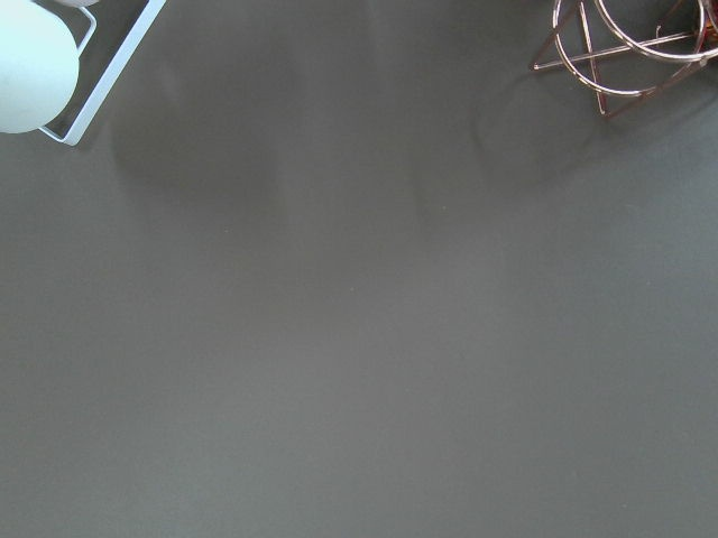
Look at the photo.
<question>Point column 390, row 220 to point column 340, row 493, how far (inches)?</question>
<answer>8.0</answer>
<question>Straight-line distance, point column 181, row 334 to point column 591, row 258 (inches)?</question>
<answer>11.9</answer>
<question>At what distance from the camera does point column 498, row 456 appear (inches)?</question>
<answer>14.8</answer>
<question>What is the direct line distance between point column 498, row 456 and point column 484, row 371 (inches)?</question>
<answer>2.5</answer>
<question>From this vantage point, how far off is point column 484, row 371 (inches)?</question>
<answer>14.7</answer>
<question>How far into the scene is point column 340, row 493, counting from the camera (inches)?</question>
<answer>15.1</answer>
